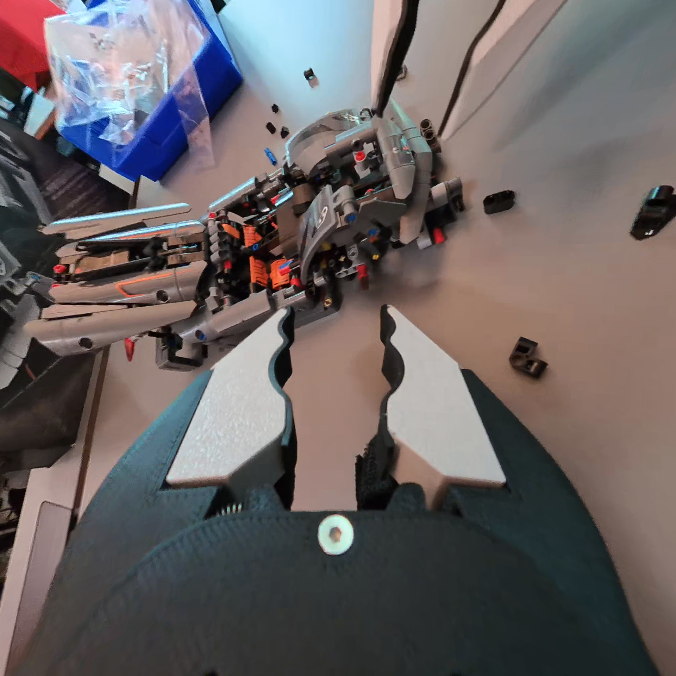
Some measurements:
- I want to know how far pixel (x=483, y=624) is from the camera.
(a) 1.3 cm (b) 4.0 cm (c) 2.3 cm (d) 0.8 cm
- (b)
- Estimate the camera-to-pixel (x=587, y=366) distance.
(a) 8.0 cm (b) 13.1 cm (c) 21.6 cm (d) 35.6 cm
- (b)
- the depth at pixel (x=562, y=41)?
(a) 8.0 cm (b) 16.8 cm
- (b)
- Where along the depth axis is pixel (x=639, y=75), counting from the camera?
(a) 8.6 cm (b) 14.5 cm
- (b)
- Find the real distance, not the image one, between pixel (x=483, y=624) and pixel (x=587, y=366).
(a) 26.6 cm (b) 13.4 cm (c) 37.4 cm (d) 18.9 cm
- (b)
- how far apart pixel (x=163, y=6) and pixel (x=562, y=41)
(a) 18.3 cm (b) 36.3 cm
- (b)
